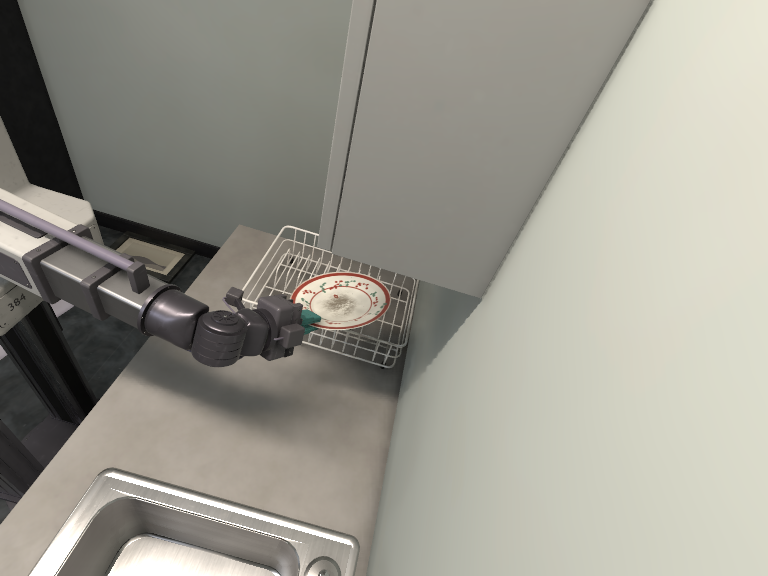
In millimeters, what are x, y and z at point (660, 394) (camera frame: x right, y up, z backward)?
(124, -48, -184)

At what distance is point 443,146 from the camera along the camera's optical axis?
0.403 metres

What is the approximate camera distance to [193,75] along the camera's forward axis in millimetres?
1747

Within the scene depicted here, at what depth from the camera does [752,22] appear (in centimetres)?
19.6

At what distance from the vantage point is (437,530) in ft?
1.418

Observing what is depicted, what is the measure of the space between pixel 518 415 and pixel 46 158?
2.560 m

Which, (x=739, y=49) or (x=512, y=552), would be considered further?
(x=512, y=552)

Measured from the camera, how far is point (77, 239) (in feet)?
1.885

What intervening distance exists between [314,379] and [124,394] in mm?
406

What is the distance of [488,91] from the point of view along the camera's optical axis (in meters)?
0.363

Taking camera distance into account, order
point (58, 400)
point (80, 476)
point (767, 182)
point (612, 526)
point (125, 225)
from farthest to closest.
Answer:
point (125, 225) → point (58, 400) → point (80, 476) → point (612, 526) → point (767, 182)

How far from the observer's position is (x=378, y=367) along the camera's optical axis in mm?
1072

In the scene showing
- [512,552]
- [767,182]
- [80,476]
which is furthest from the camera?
[80,476]

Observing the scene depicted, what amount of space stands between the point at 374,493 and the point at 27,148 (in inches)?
87.57

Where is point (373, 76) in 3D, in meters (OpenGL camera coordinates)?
(-0.010, 0.192, -0.372)

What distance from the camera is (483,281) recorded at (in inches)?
19.94

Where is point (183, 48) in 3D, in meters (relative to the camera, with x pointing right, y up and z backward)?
(-0.822, 0.982, -1.680)

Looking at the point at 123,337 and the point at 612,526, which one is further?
the point at 123,337

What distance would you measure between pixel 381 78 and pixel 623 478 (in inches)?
13.82

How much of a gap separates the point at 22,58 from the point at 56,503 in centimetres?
197.5

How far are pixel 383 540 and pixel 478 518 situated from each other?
1.428 ft

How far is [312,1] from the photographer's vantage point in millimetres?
1486

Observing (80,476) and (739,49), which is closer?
(739,49)
